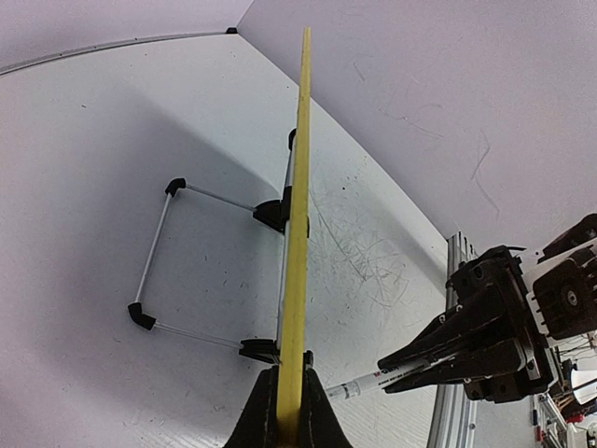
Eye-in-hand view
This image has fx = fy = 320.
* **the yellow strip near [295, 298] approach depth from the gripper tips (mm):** 7
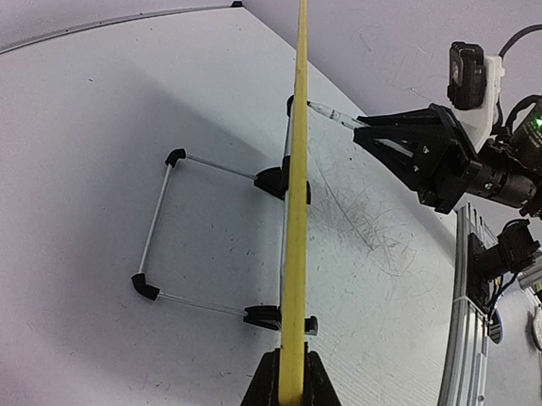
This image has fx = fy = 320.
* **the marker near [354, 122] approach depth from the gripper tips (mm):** 220
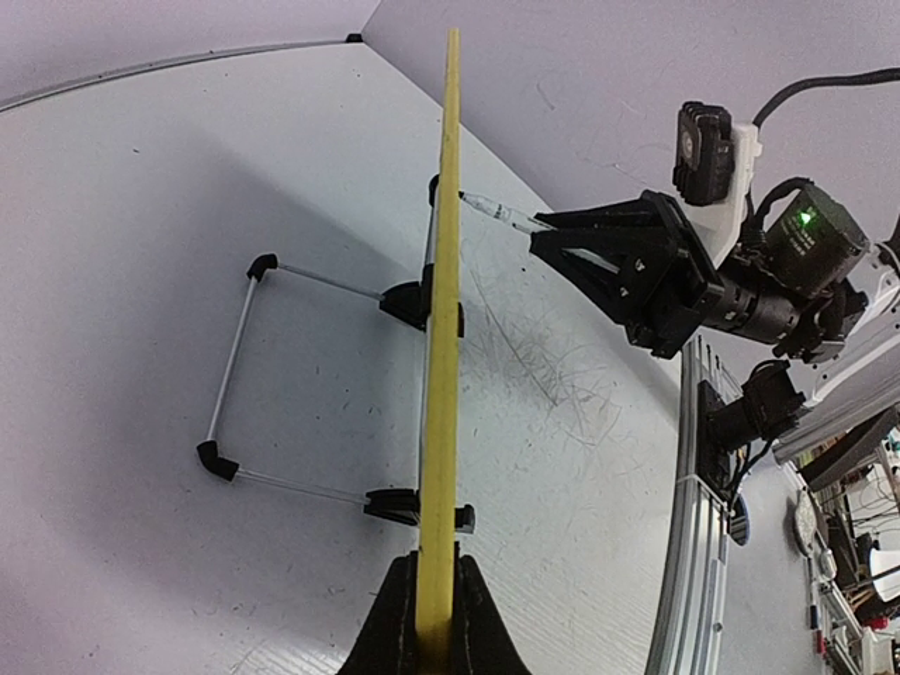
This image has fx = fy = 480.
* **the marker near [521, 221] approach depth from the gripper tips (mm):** 213
